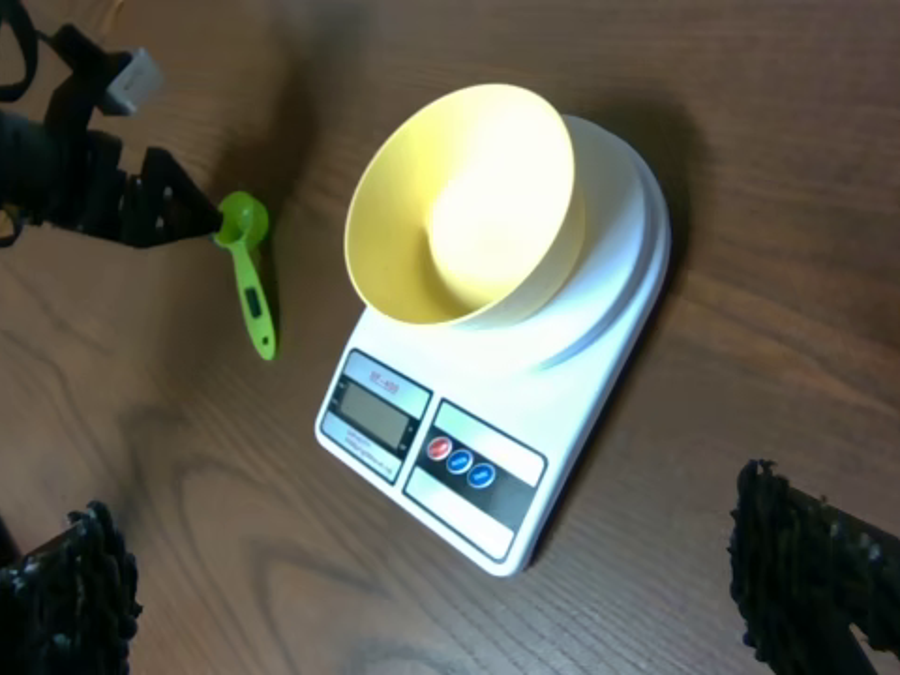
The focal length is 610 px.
### What direction should the gripper shift laterally to get closer to the scale @ (458,415)? Answer in JSON.
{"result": "right"}

### Where the scale @ (458,415) currently is, that's where the pale yellow round bowl @ (465,218) should go; what's the move in the camera's left/right, up/down and forward/back directions? (Unit: inches) Count left and up and forward as positive. Answer in JSON.
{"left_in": 0.2, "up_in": -4.0, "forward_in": -0.3}

